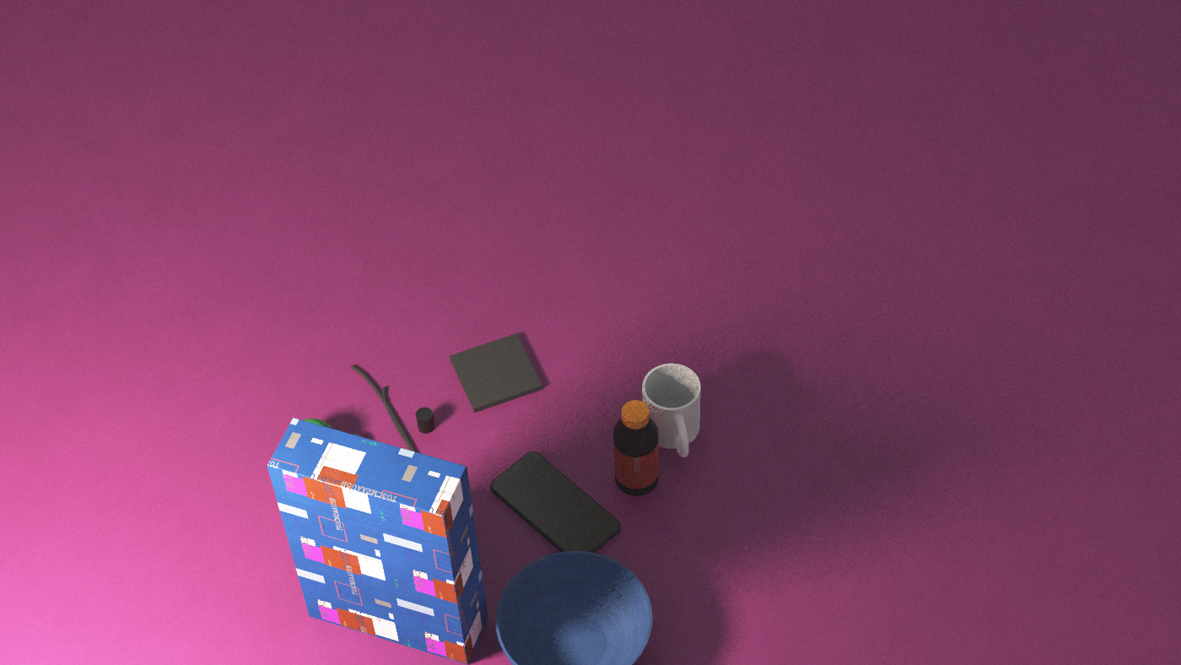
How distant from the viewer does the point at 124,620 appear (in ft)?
7.008

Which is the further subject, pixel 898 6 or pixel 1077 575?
pixel 898 6

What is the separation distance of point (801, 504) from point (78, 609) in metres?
0.810

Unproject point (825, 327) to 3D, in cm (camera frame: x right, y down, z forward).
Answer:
(28.4, -0.7, 236.1)

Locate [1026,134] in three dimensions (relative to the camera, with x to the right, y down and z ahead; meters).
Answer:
(0.569, -0.258, 2.551)

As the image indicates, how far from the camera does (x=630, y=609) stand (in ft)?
6.882

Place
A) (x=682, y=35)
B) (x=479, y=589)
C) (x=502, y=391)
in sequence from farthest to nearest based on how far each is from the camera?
(x=682, y=35) → (x=502, y=391) → (x=479, y=589)

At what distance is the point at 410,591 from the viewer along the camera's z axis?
2004mm

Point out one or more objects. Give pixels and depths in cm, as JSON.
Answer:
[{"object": "box", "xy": [381, 538], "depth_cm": 193.9}]

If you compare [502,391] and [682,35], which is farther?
[682,35]

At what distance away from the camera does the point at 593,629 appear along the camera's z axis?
210.7cm

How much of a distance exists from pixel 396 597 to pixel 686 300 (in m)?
0.579

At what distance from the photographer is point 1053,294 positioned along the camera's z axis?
238.2 cm

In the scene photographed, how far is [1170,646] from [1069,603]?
113mm

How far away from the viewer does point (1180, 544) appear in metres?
2.156

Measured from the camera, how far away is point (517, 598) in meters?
2.099

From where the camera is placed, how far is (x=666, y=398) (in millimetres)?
2286

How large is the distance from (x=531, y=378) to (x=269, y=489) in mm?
332
